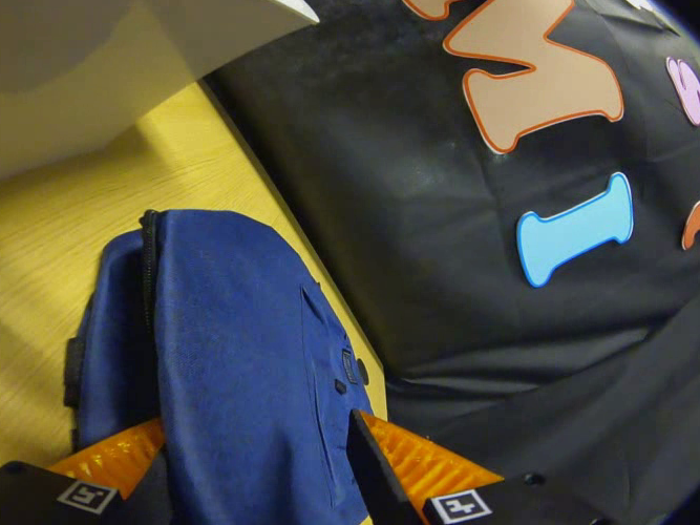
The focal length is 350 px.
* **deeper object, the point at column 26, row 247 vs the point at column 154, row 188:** the point at column 154, row 188
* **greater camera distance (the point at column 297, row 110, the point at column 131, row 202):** the point at column 297, row 110
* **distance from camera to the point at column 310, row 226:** 56.8cm
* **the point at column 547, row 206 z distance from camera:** 50.1cm
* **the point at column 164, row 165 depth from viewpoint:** 25.6cm
